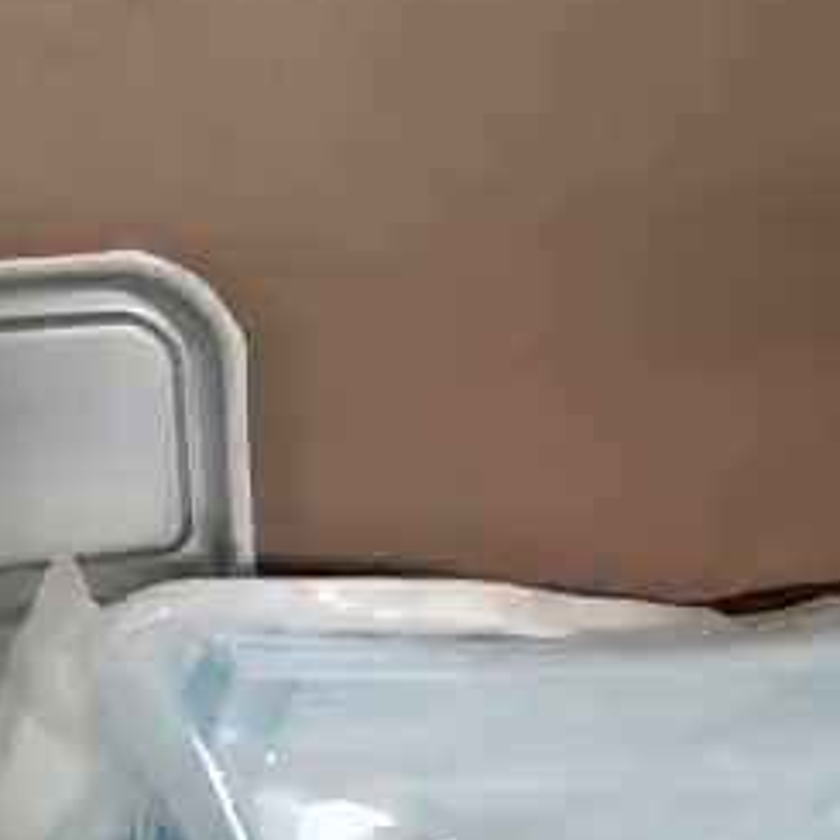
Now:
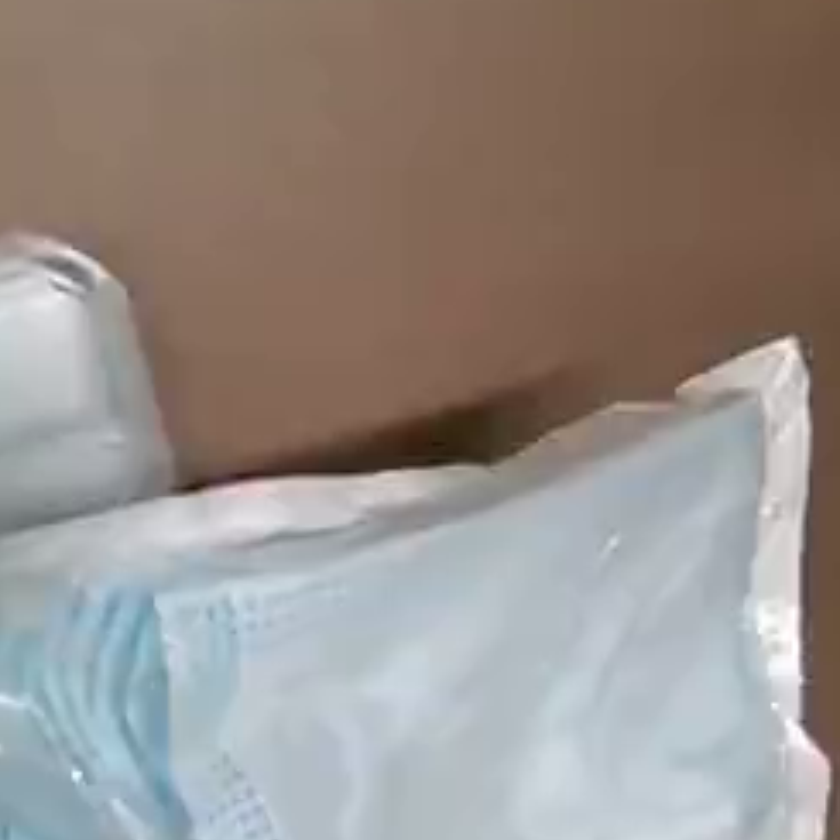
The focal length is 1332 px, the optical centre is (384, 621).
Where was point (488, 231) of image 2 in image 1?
[800, 382]
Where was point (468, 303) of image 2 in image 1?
[744, 482]
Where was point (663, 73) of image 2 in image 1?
out of view
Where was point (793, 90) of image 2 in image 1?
out of view
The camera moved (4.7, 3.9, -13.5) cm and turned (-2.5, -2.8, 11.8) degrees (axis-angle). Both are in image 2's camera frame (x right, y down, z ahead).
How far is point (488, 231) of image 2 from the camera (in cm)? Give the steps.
Same point in image 1: (800, 382)
Lens distortion: small
Corrected for the turn = (800, 382) rotated by (2.5, 2.8, -11.8) degrees = (811, 228)
Shift in x = 811 − 488 = 323 px
Pixels from centre = 811 − 384 = 427 px
Depth = (focal length × move right − pixels from centre × move ahead) ÷ shift = (1332 × 4.7 − 427 × (-13.5)) ÷ 323 = (6260.4 − (-5764.5)) ÷ 323 = 12024.9 ÷ 323 = 37.2 cm
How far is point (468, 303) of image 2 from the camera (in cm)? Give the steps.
Same point in image 1: (744, 482)
Lens distortion: small
Corrected for the turn = (744, 482) rotated by (2.5, 2.8, -11.8) degrees = (774, 342)
Shift in x = 774 − 468 = 306 px
Pixels from centre = 774 − 384 = 390 px
Depth = (focal length × move right − pixels from centre × move ahead) ÷ shift = (1332 × 4.7 − 390 × (-13.5)) ÷ 306 = (6260.4 − (-5265)) ÷ 306 = 11525.4 ÷ 306 = 37.7 cm
